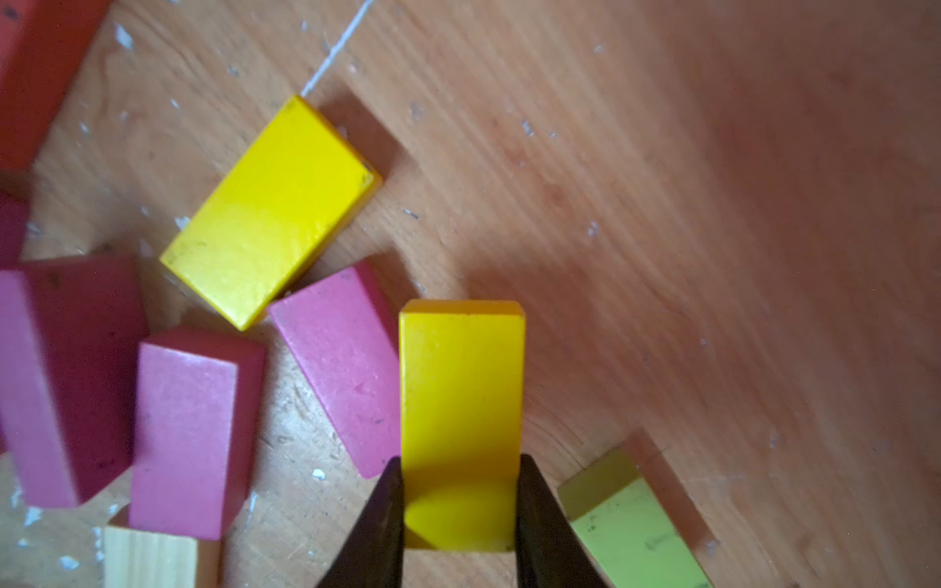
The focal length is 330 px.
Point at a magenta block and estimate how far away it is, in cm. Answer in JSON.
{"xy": [73, 321], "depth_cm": 8.7}
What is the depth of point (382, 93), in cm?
10.0
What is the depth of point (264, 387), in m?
0.114
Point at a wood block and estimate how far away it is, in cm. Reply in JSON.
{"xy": [334, 321], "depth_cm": 9.7}
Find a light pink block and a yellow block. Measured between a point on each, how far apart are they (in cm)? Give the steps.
Light pink block: at (201, 372), depth ≈ 9.8 cm
Yellow block: at (289, 197), depth ≈ 9.0 cm
Difference across the image ≈ 5.5 cm
Depth difference = 9.8 - 9.0 = 0.8 cm
Straight-line distance = sqrt(difference across the image^2 + depth difference^2) = sqrt(5.5^2 + 0.8^2) = 5.6 cm
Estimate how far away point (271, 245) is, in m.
0.093
